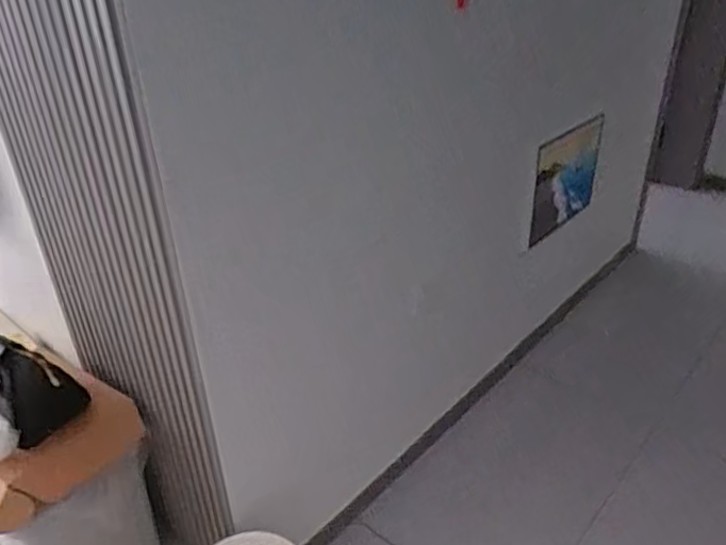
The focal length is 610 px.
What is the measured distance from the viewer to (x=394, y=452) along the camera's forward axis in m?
1.55

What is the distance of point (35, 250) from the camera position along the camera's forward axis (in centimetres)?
159.6

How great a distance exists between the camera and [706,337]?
7.034 feet

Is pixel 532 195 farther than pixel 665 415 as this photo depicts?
No

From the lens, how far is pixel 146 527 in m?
1.46

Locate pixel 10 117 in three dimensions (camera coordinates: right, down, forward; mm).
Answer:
(-765, -336, 1318)

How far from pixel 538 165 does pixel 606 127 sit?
0.47 meters

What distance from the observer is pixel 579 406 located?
79.46 inches

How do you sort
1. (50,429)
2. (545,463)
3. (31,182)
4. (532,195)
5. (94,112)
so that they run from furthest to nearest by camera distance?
(545,463) > (532,195) > (31,182) > (50,429) > (94,112)

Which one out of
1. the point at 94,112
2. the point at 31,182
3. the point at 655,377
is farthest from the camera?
the point at 655,377

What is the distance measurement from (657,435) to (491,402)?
0.50m

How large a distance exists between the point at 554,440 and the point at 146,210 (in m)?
1.35

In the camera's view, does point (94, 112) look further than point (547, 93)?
No

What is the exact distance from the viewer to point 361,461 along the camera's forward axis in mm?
1455

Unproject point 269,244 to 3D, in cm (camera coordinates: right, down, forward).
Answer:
(-17.6, -5.3, 114.5)

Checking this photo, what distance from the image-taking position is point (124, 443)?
1.10 m

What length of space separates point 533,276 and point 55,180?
1.30 meters

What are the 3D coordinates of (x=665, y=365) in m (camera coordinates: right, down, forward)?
(1.054, 0.324, 2.115)

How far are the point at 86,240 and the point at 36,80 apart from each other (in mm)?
456

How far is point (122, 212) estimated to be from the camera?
1322mm

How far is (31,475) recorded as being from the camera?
1.11 m

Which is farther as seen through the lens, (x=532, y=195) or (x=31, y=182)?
(x=532, y=195)

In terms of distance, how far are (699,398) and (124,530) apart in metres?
1.74
